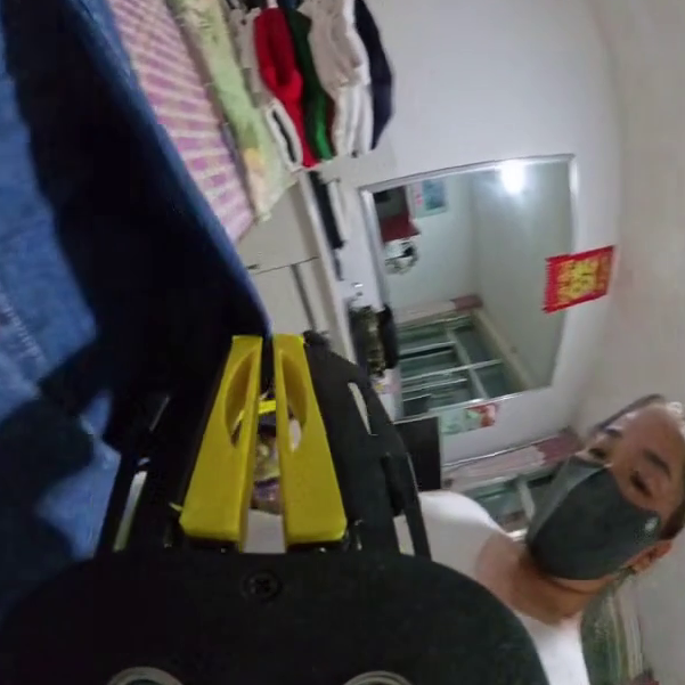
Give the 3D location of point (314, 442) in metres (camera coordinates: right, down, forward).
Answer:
(-0.007, 0.026, 0.080)

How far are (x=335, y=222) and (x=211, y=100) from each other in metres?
1.242

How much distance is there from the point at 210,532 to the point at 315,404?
45 mm

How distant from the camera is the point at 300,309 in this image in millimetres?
1676

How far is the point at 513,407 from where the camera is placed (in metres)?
2.716

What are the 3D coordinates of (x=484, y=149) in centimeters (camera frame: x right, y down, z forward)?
(89.2, -111.6, 165.1)

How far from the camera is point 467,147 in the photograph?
5.385ft

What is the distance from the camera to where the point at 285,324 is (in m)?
1.707

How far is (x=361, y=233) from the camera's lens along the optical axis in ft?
6.211

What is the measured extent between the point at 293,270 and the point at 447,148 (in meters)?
1.154

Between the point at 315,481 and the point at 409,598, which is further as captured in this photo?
the point at 315,481

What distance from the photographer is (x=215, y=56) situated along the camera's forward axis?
33.6 cm

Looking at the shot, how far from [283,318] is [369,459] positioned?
1657 millimetres

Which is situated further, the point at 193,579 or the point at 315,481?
the point at 315,481

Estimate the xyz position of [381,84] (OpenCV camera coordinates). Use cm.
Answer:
(9.5, -47.8, 49.7)

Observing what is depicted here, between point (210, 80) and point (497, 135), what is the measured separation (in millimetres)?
1886

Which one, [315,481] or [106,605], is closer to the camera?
[106,605]

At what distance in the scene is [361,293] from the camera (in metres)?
2.104

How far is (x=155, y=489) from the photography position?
0.061 m

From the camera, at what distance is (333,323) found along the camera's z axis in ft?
5.637
